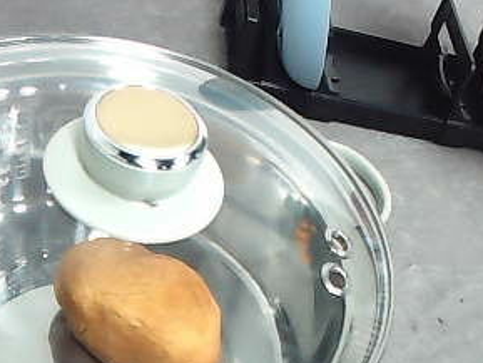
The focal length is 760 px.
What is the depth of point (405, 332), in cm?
52.7
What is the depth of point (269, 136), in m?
0.399
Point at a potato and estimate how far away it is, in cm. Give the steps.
Position in the image: (146, 315)
Edges: (56, 274), (220, 351)
Size in pixels = √((220 - 56)² + (351 - 274)²) = 181 px
True size ≈ 8.5 cm
Depth = focal length · true size / size in pixels = 760 · 8.5 / 181 = 35.7 cm
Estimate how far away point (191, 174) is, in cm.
29.0
